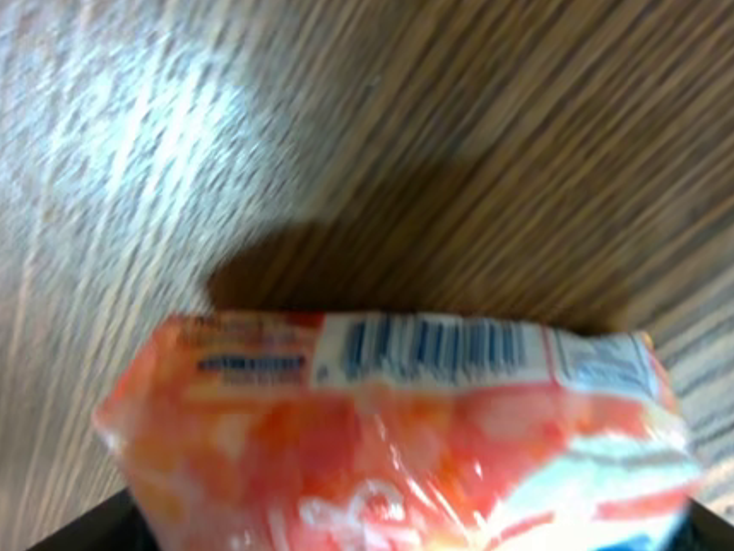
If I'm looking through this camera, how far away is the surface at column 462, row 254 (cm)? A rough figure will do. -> around 8 cm
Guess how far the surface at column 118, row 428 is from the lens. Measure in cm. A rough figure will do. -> around 7 cm
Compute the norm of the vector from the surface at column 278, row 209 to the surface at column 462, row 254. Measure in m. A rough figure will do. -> around 0.03 m
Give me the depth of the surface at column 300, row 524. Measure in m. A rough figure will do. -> around 0.06 m
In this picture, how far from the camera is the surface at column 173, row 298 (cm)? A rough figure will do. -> around 10 cm
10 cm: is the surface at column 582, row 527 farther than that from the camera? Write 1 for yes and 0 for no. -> 0
